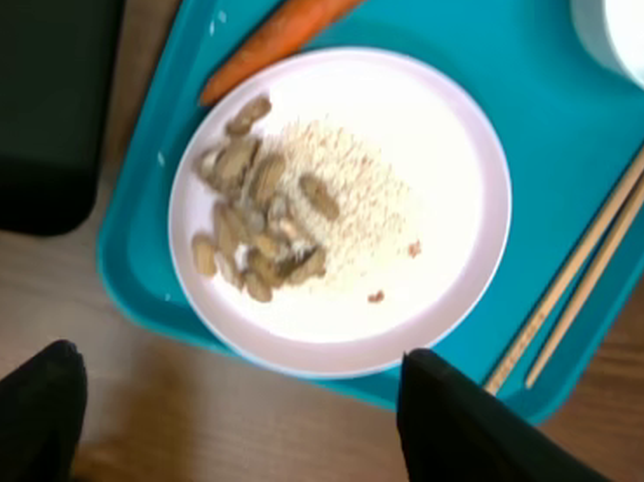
[request] Let me know if the chopsticks located at (592, 242) or the plate located at (449, 204) is nearer to the fingertips.
1. the chopsticks 2. the plate
[reply] 2.
[request] What lateral offset separates the carrot located at (307, 4) from the gripper's fingertips?
1. left 3 cm 2. right 3 cm
[reply] 2.
[request] In the direction the gripper is pointing, how far off is the carrot located at (307, 4)?
1. 21 cm 2. 11 cm
[reply] 1.
